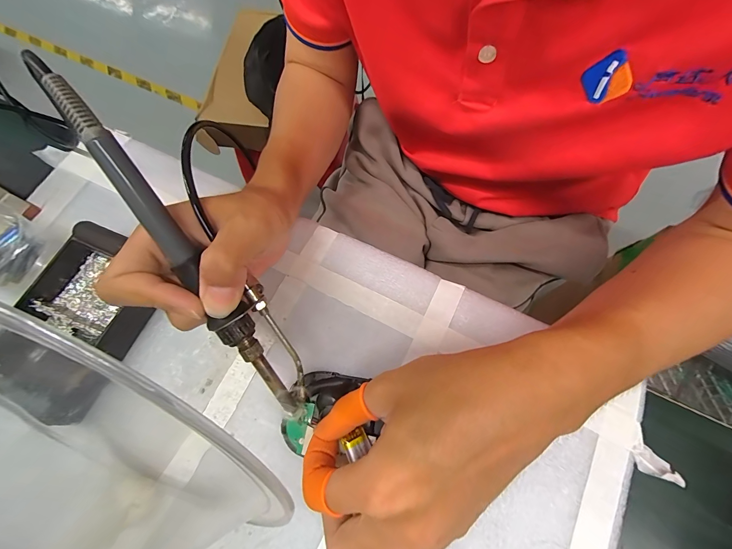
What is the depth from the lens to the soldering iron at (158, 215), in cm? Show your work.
Opposite edges: (26, 67), (302, 369)
True size parallel to the image plane ~ 22.0 cm
Size in pixels = sqrt((302 - 26)**2 + (369 - 67)**2) = 409 px
Focal length ~ 320 px
Distance = focal length * true size / size in pixels = 320 * 22.0 / 409 = 17.2 cm
